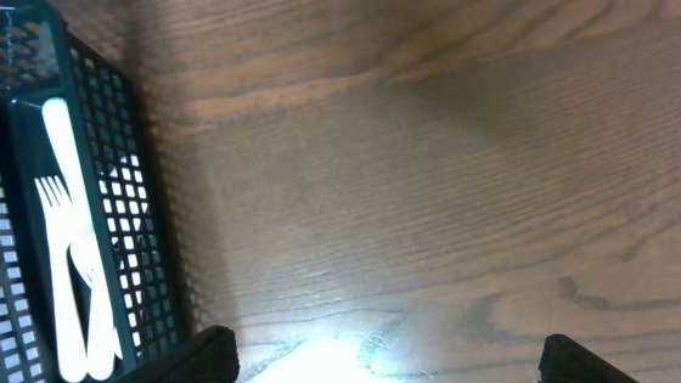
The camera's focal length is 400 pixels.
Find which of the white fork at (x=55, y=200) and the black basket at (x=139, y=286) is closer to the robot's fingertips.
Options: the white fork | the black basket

the black basket

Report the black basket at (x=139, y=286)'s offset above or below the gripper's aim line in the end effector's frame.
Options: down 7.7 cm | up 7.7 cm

down 7.7 cm

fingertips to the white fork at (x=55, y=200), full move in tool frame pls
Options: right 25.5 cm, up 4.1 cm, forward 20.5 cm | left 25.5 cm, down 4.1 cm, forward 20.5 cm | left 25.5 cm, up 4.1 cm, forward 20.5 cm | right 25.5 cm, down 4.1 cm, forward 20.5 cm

left 25.5 cm, down 4.1 cm, forward 20.5 cm

